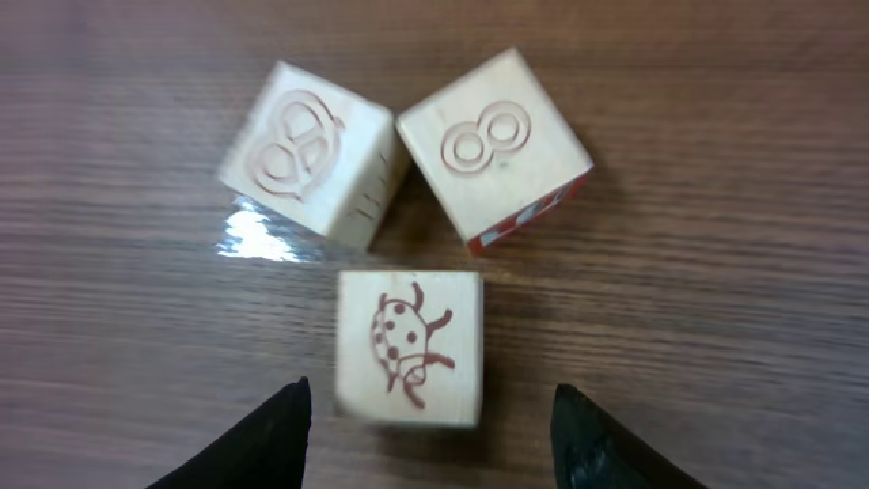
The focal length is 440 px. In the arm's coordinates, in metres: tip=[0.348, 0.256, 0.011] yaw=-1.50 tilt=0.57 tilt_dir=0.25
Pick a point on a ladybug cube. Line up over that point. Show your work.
Ladybug cube: pixel (409, 381)
Where the gripper would land: (429, 405)
Offset right in the picture ≈ -0.002 m
Offset up in the picture ≈ 0.007 m
Picture right, in the arm's axes = (cos(yaw), sin(yaw)) = (cos(-1.50), sin(-1.50)) = (0.071, -0.997)
Picture up, in the arm's axes = (-sin(yaw), cos(yaw)) = (0.997, 0.071)
Move = offset right · picture right + offset up · picture up = -0.002 · (0.071, -0.997) + 0.007 · (0.997, 0.071) = (0.007, 0.002) m
Target = tip + move = (0.348, 0.256) + (0.007, 0.002) = (0.355, 0.258) m
Length of the move = √(0.007² + 0.002²) = 0.007 m
Lined up already (within 0.02 m)? 0.007 < 0.02, so yes
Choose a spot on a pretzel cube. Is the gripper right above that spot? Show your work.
Pretzel cube: pixel (318, 158)
Where the gripper would land: (429, 405)
Offset right in the picture ≈ -0.022 m
Offset up in the picture ≈ 0.053 m
Picture right, in the arm's axes = (cos(yaw), sin(yaw)) = (cos(-1.50), sin(-1.50)) = (0.071, -0.997)
Picture up, in the arm's axes = (-sin(yaw), cos(yaw)) = (0.997, 0.071)
Move = offset right · picture right + offset up · picture up = -0.022 · (0.071, -0.997) + 0.053 · (0.997, 0.071) = (0.051, 0.026) m
Target = tip + move = (0.348, 0.256) + (0.051, 0.026) = (0.399, 0.282) m
Length of the move = √(0.051² + 0.026²) = 0.057 m
Lined up (within 0.02 m)? 0.057 ≥ 0.02, so no
